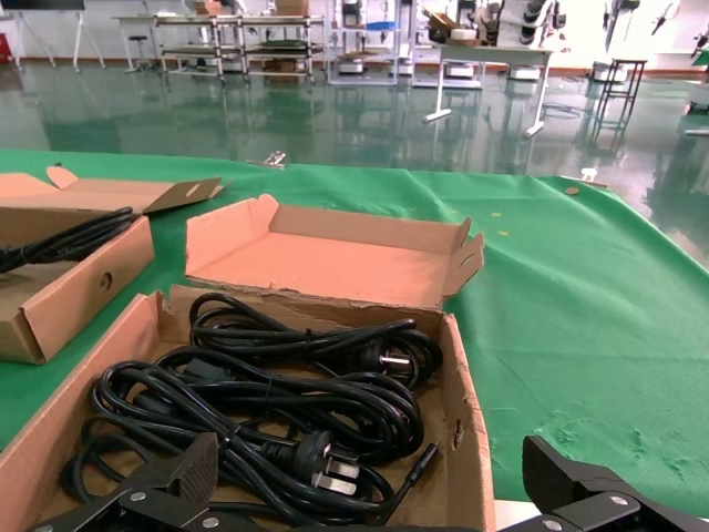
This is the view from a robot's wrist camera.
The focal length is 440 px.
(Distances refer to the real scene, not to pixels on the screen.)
Tell me how far it is between the spot at (453, 341) and the spot at (432, 95). Answer in a sentence.

From the spot at (453, 341) to the spot at (432, 95) it is 4.14 meters.

does the spot at (374, 419) sit closer to the lens than the spot at (389, 157) does
Return a boolean.

true

Give me the range from the camera to the spot at (453, 341). Answer in a sentence.

In camera coordinates, the spot at (453, 341) has a depth of 0.31 meters.

